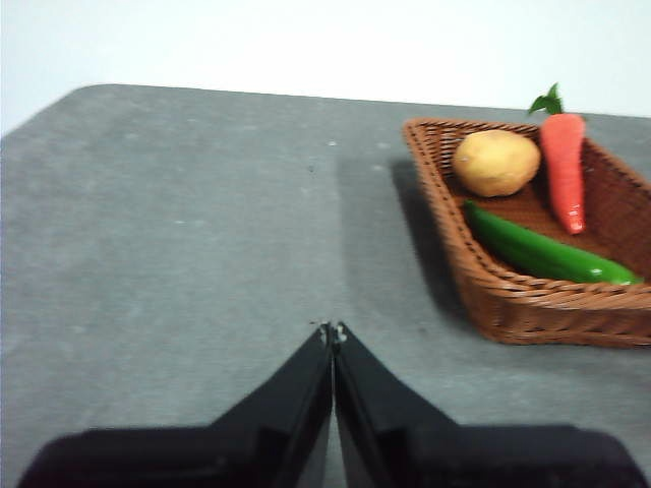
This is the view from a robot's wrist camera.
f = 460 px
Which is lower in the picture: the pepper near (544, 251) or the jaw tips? the jaw tips
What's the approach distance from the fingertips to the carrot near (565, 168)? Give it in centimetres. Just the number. 31.0
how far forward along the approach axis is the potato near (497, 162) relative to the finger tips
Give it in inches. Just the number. 11.6
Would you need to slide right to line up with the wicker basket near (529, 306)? yes
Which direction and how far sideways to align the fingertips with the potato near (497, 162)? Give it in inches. right by 5.7
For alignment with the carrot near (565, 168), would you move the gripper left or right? right
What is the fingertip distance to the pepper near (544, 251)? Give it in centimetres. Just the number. 24.4
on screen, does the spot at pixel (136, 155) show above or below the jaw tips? above
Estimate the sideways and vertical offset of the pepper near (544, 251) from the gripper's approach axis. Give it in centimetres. right by 14.8, down by 4.7
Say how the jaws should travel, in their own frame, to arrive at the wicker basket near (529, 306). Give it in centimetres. right by 10.4, down by 4.6, forward by 10.5
